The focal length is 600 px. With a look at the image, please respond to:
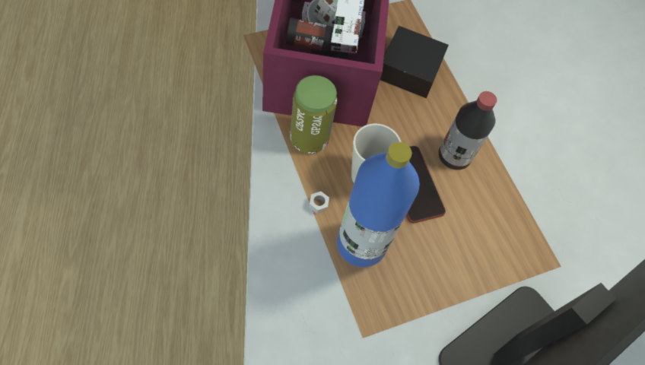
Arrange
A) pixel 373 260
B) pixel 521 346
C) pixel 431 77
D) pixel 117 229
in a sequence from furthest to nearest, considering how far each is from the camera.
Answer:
pixel 117 229, pixel 431 77, pixel 373 260, pixel 521 346

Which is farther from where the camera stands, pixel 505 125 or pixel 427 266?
pixel 505 125

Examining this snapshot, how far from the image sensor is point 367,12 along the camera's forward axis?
1271 mm

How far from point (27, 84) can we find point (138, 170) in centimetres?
48.6

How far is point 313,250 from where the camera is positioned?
3.338 feet

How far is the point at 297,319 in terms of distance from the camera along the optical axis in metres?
0.96

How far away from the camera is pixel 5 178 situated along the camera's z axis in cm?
175.0

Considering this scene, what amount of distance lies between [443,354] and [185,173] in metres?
1.10

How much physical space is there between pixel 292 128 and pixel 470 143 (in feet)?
1.03

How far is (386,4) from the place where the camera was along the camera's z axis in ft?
3.49

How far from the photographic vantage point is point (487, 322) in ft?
3.21

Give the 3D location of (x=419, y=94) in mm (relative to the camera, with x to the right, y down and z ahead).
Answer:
(193, -175, 1186)

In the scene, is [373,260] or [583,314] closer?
[583,314]

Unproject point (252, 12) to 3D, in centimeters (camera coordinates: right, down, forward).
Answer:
(-25.2, -60.8, 213.5)

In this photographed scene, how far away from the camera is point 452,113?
3.862 feet

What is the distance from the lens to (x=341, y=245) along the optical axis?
0.99 meters

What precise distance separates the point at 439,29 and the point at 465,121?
1.161 ft

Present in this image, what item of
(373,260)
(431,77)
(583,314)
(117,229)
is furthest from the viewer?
(117,229)

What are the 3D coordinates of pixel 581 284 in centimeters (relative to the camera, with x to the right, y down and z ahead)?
(45.0, 17.6, 103.6)

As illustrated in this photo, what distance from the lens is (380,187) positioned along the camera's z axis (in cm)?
79.0

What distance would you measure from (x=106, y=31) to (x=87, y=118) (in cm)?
35.3

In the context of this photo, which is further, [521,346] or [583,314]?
[521,346]

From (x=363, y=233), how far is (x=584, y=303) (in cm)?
31.4
